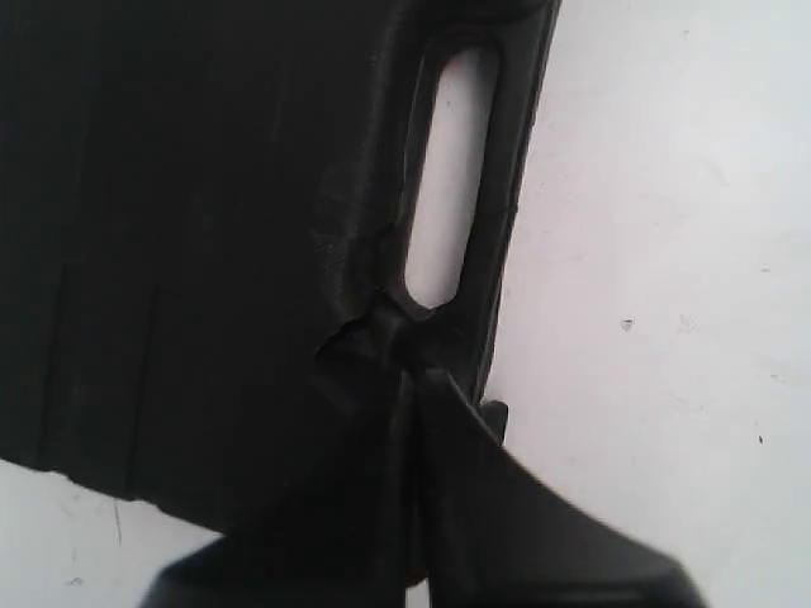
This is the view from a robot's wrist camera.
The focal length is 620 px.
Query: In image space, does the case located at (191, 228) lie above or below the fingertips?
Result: above
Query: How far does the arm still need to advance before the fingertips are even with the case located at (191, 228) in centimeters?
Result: around 10.5 cm
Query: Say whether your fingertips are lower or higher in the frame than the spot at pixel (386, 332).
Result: lower
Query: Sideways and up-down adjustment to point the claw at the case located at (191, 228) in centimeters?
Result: left 7.2 cm, then up 1.5 cm
